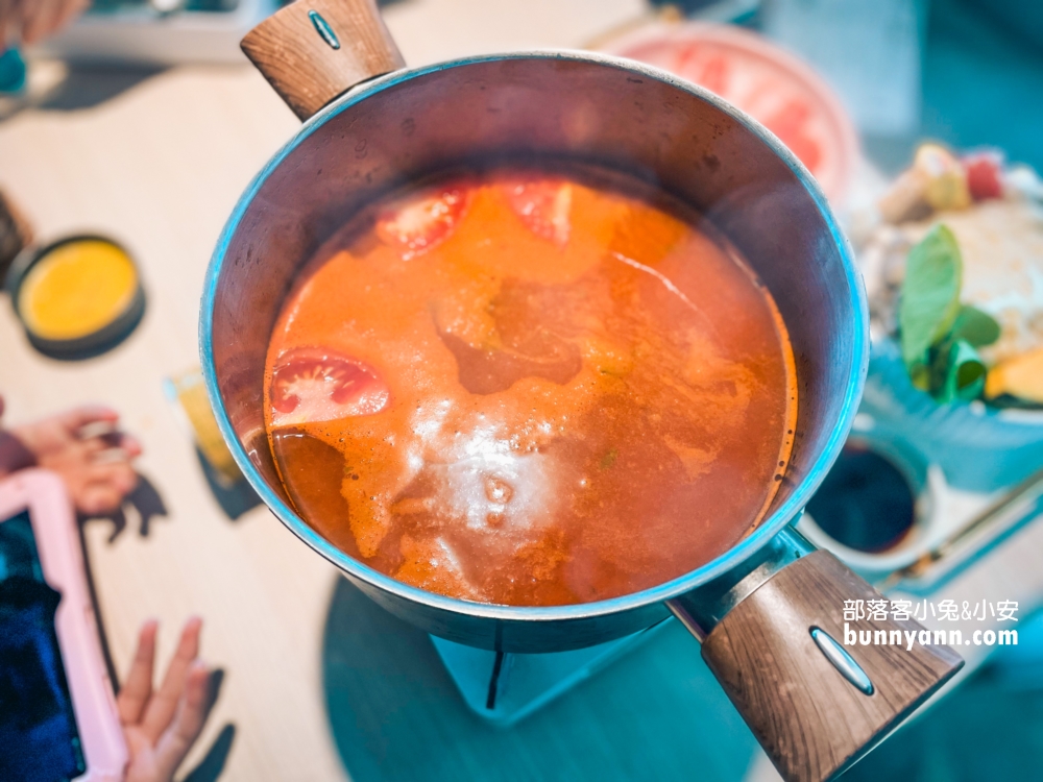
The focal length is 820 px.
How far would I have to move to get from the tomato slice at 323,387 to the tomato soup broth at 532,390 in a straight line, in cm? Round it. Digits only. 7
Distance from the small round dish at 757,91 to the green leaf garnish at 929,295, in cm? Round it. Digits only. 19
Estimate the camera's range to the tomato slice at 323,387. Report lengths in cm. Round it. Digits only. 28
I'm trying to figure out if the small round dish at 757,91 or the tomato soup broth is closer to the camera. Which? tomato soup broth
